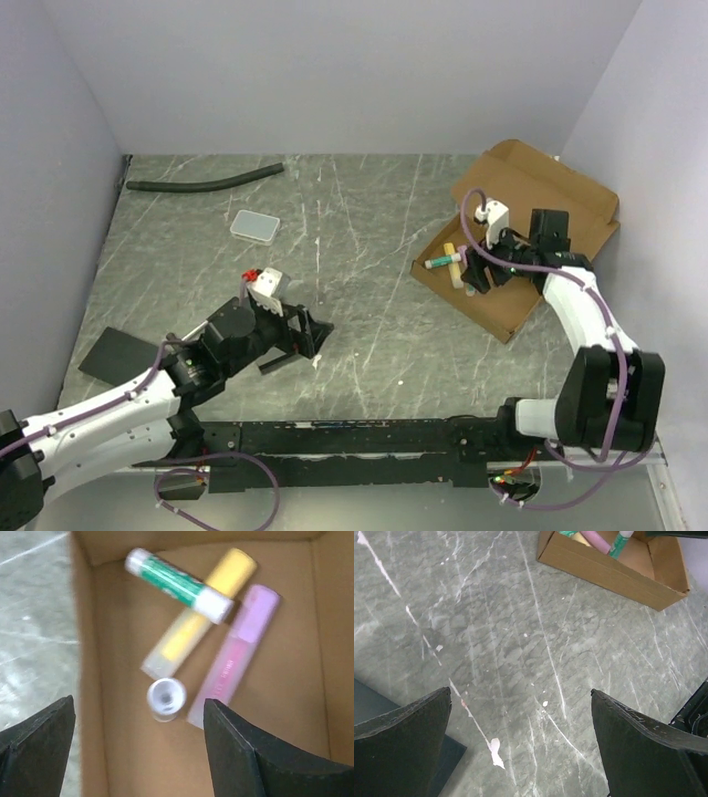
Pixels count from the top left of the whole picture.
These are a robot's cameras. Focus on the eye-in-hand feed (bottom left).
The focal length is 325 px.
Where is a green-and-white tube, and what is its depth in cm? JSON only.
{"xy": [176, 584], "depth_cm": 22.8}
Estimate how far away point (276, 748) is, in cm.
8.7
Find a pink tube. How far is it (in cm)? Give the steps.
Pixel: (236, 653)
Edges: (219, 650), (248, 665)
Size in pixels = √((248 − 219)² + (665 − 650)²) = 33 px
Real size ≈ 2.4 cm
Distance = focal length × real size / size in pixels = 325 × 2.4 / 33 = 23.6 cm
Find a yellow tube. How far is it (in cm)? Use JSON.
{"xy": [180, 642], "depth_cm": 24.2}
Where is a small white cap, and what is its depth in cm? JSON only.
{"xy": [166, 697], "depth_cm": 22.6}
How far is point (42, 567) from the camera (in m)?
0.260
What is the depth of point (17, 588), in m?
0.260
